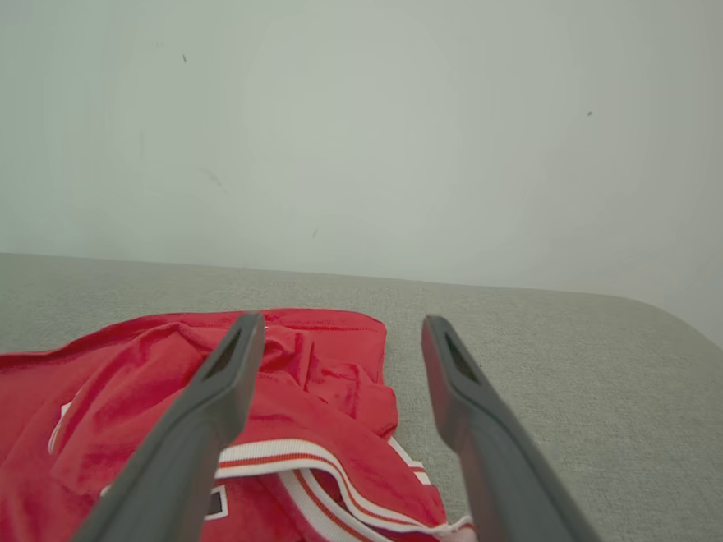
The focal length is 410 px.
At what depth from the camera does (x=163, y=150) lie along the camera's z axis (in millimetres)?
627

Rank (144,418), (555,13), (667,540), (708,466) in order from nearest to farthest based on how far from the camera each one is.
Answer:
(144,418), (667,540), (708,466), (555,13)

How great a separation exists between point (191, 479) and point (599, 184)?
67.3 cm

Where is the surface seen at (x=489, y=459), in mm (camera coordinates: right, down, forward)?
(22, 32, 67)

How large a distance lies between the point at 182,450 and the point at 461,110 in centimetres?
59.6

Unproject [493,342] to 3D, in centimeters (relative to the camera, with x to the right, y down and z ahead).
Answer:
(11.4, 6.2, 34.6)

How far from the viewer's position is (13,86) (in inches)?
23.95

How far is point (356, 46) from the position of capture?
56.0 centimetres

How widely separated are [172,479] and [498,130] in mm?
612

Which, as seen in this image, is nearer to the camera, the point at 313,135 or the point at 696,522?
the point at 696,522

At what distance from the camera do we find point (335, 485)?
171 millimetres

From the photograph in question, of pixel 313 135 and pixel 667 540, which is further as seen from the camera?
pixel 313 135

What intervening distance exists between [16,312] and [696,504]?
0.53m

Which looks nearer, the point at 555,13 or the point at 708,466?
the point at 708,466

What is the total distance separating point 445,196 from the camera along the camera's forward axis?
2.040 feet

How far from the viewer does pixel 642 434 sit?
26.0 centimetres

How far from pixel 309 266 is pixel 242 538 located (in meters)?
0.53

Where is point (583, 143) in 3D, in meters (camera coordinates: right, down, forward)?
(0.312, -0.179, 0.581)

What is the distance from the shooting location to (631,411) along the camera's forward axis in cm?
27.9

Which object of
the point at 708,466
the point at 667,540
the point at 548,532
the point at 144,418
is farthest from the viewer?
the point at 708,466

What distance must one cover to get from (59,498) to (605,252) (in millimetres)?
709

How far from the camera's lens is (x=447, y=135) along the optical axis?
59.1 centimetres

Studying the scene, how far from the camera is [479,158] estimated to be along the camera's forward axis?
0.60 meters
